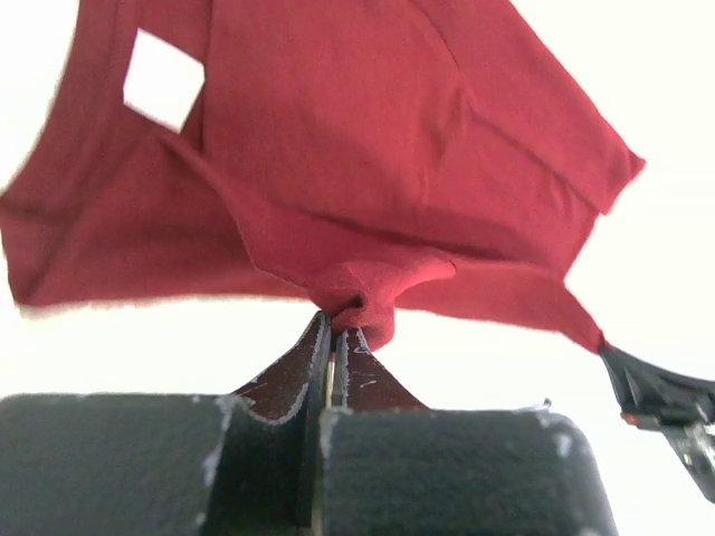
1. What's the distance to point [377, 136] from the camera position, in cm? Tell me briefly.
Point [377, 136] has a depth from the camera of 31 centimeters.
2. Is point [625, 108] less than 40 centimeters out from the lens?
no
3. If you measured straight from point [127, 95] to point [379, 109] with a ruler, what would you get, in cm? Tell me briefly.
A straight line from point [127, 95] to point [379, 109] would be 16 centimeters long.
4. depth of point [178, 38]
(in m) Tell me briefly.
Point [178, 38] has a depth from the camera of 0.21 meters.
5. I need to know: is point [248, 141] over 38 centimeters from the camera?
no
